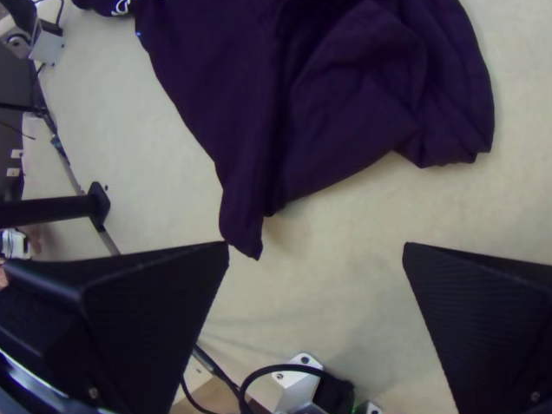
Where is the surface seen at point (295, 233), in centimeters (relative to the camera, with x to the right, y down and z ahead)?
(1.6, 2.3, 25.5)

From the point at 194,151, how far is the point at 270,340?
7.86 inches

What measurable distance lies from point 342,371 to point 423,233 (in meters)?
0.16

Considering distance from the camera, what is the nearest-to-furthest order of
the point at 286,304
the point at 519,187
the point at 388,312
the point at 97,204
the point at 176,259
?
the point at 176,259 < the point at 519,187 < the point at 388,312 < the point at 286,304 < the point at 97,204

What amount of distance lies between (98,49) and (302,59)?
0.33 m

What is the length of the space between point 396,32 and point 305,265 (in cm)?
19.7

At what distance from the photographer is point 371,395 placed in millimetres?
249

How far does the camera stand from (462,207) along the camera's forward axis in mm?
203

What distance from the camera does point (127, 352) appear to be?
56 mm

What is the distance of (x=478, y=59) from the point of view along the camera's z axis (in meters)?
0.17

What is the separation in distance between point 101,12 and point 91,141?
0.18 metres

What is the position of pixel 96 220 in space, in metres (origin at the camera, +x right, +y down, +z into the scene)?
(-0.240, 0.024, 0.346)

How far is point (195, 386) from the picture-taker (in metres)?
0.33

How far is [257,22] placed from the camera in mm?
203

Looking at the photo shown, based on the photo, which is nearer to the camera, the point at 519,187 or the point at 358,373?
the point at 519,187

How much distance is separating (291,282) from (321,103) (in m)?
0.15

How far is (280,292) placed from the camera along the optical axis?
267 millimetres

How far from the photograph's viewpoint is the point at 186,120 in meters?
0.26

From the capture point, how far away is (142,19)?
26.5cm

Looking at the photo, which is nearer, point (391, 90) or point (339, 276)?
point (391, 90)

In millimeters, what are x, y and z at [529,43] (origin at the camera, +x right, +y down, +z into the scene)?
(218, -139, 159)

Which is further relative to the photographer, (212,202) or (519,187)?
(212,202)

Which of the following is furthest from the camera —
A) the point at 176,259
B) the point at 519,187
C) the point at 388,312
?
the point at 388,312
